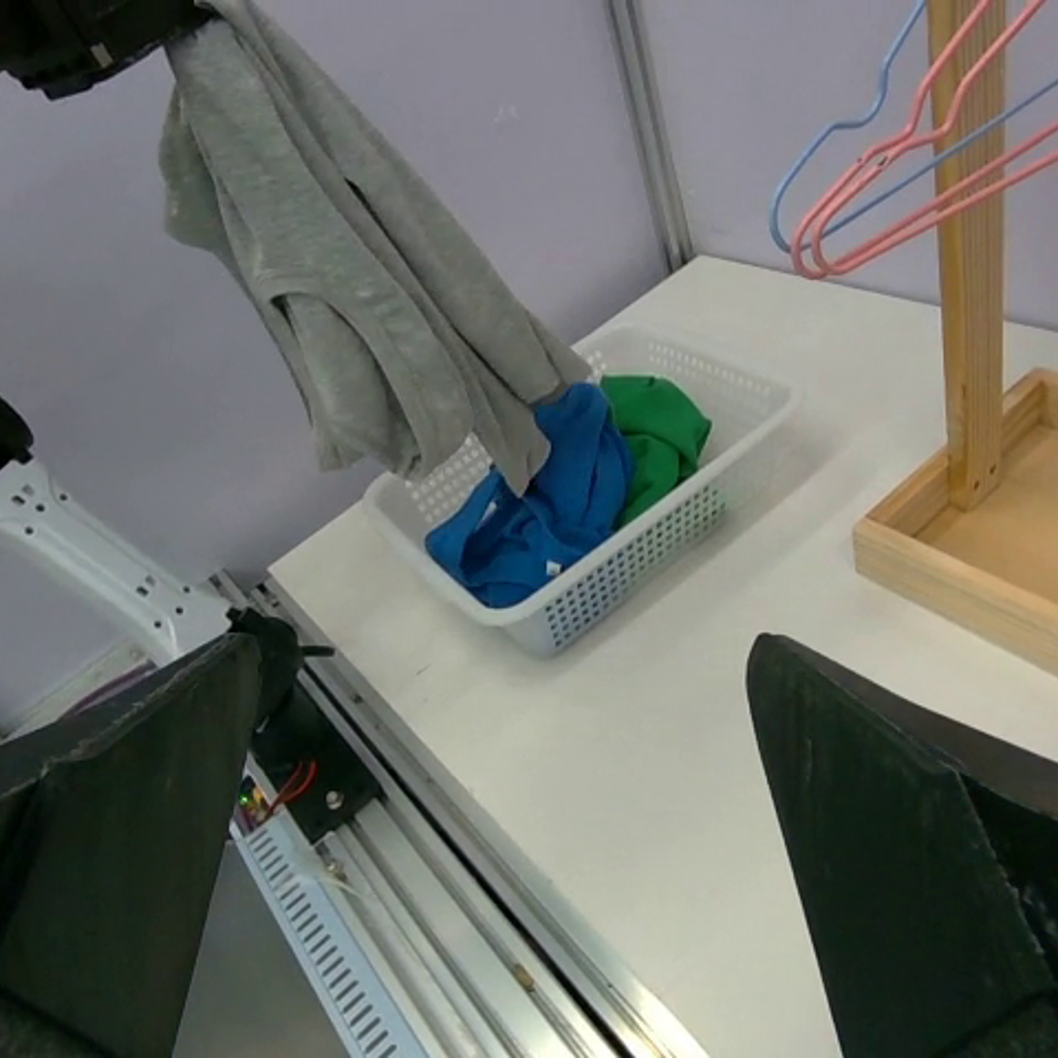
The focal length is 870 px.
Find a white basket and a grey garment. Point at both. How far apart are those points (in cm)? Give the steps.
White basket: at (746, 402), depth ≈ 78.5 cm
Grey garment: at (411, 351), depth ≈ 54.0 cm
Gap across the image ≈ 27.6 cm
Depth gap = 78.5 − 54.0 = 24.5 cm
Total distance = √(gap across the image² + depth gap²) = √(27.6² + 24.5²) = 36.9 cm
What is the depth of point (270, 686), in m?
0.67
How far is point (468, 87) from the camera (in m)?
0.92
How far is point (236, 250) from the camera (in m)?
0.51
